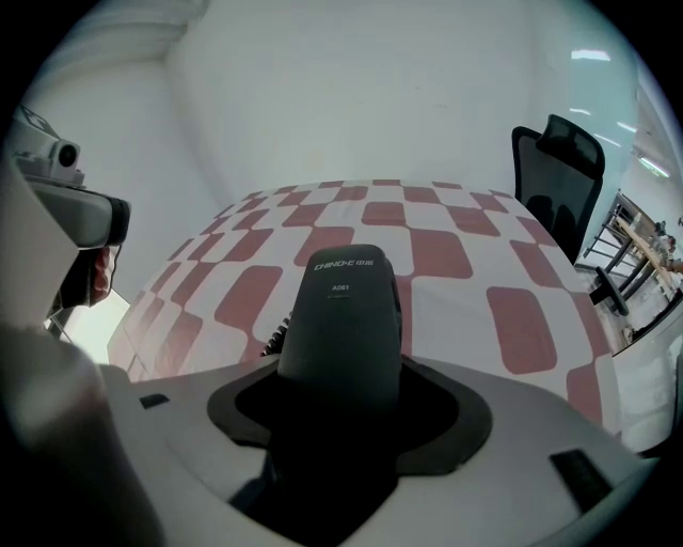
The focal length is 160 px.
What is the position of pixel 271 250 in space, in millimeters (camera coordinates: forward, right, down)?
(214, -101, -33)

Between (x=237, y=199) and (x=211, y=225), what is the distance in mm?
985

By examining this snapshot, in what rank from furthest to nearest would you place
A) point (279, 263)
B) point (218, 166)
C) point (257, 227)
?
point (218, 166) > point (257, 227) > point (279, 263)

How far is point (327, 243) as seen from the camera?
0.204 m

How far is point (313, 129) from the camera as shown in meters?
0.673

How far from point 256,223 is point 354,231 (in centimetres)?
20.4

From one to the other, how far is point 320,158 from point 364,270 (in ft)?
3.115

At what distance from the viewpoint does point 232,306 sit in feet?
0.509

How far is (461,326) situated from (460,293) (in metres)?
0.034

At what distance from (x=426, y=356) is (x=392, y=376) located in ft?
0.146

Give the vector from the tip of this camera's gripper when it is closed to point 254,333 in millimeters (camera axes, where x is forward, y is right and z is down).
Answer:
(23, -73, 1)

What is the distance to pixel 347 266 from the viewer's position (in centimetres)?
10.9

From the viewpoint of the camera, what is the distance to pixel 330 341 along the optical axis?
8.3 cm

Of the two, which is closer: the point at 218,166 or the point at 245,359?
the point at 245,359

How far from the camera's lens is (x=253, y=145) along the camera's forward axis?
0.756m

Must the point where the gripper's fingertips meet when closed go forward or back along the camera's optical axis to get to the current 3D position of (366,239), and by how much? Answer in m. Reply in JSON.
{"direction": "forward", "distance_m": 0.091}

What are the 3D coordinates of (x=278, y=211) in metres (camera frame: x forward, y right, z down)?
(0.310, -0.137, -0.132)

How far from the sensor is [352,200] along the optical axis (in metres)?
0.288

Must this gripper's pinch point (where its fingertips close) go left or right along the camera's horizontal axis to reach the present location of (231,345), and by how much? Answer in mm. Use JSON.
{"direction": "left", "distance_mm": 97}

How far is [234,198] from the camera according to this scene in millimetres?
1062

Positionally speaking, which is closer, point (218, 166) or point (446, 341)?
point (446, 341)

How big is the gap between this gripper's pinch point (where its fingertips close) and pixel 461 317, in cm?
10.5

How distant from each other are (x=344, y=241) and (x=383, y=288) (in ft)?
0.380

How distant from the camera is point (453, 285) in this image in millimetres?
135

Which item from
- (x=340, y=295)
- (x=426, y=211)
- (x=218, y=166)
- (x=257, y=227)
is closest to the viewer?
(x=340, y=295)

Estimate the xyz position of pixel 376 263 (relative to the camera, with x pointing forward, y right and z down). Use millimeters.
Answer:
(109, 22, -7)

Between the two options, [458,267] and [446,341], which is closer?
[446,341]
